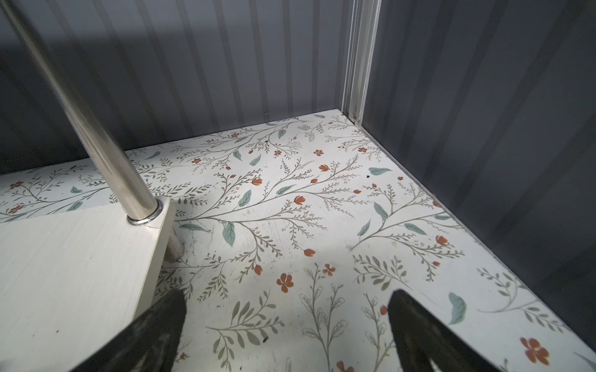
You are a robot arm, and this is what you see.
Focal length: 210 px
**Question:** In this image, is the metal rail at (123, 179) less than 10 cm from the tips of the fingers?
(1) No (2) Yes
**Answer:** (1) No

